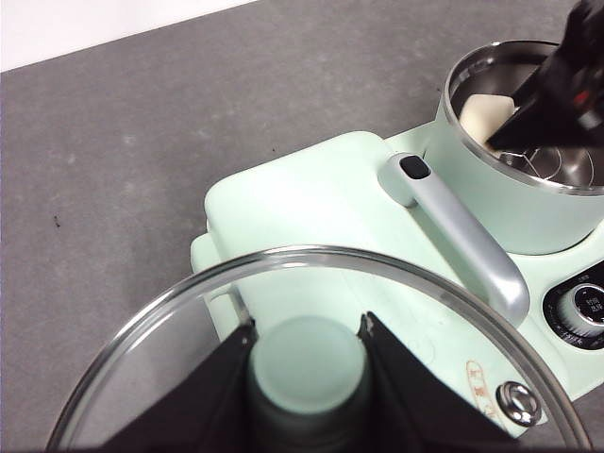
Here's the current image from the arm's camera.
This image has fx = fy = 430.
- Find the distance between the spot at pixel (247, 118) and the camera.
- Approximately 20.1 inches
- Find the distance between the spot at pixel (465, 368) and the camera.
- Approximately 7.1 inches
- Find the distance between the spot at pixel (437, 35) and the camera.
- Approximately 23.5 inches
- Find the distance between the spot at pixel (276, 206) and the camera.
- Approximately 13.0 inches
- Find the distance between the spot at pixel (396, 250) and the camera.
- Approximately 12.0 inches
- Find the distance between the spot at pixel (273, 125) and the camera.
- Approximately 19.9 inches
